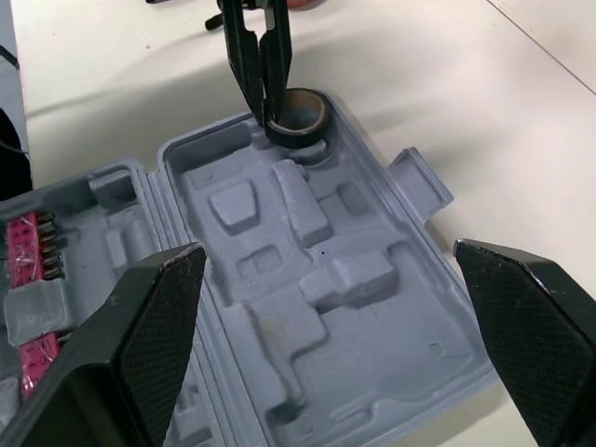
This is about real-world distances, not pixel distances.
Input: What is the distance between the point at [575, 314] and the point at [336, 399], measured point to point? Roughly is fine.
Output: They're about 132 mm apart.
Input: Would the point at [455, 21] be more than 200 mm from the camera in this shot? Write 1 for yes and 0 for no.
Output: 1
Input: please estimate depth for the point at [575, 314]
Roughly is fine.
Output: I'd estimate 61 mm.
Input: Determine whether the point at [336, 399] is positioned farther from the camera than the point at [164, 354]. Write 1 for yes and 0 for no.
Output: 1
